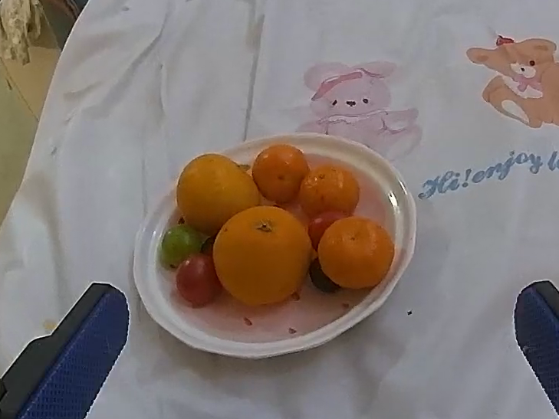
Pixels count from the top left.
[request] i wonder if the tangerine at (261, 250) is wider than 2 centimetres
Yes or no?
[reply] Yes.
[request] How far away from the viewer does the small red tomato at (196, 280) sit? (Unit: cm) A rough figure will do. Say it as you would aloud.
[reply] Twenty-nine centimetres.
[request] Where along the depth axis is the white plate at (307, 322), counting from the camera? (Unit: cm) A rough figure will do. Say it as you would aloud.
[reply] Twenty-eight centimetres.
